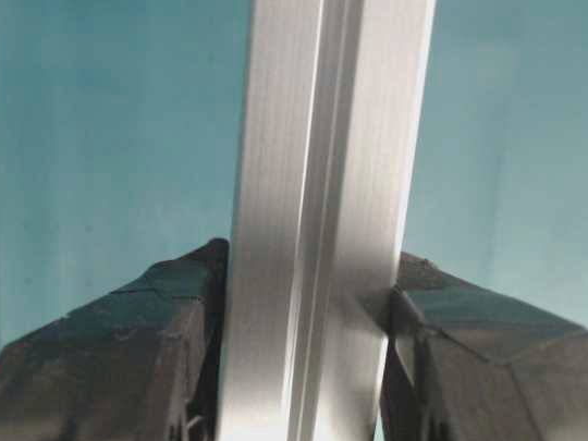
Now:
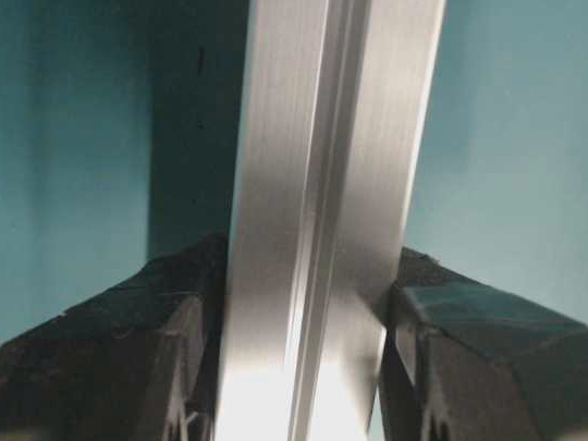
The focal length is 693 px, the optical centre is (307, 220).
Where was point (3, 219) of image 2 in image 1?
[154, 129]
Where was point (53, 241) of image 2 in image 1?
[174, 138]
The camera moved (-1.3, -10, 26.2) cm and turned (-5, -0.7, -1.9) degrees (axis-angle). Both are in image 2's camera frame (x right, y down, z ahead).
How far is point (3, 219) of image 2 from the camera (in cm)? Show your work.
In image 1: (154, 129)
Lens distortion: small
Corrected for the turn = (154, 129) rotated by (5, 0.7, 1.9) degrees = (165, 62)
Shift in x = 165 − 3 = 162 px
Pixels from centre = 165 − 307 = -142 px
Depth = (focal length × move right − pixels from centre × move ahead) ÷ shift = (693 × (-1.3) − (-142) × 26.2) ÷ 162 = (-900.9 − (-3720.4)) ÷ 162 = 2819.5 ÷ 162 = 17.4 cm
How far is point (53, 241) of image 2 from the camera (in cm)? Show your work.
In image 1: (174, 138)
Lens distortion: small
Corrected for the turn = (174, 138) rotated by (5, 0.7, 1.9) degrees = (185, 72)
Shift in y = 72 − 241 = -169 px
Pixels from centre = 72 − 220 = -148 px
Depth = (focal length × move down − pixels from centre × move ahead) ÷ shift = (693 × (-10) − (-148) × 26.2) ÷ (-169) = (-6930 − (-3877.6)) ÷ (-169) = -3052.4 ÷ (-169) = 18.1 cm
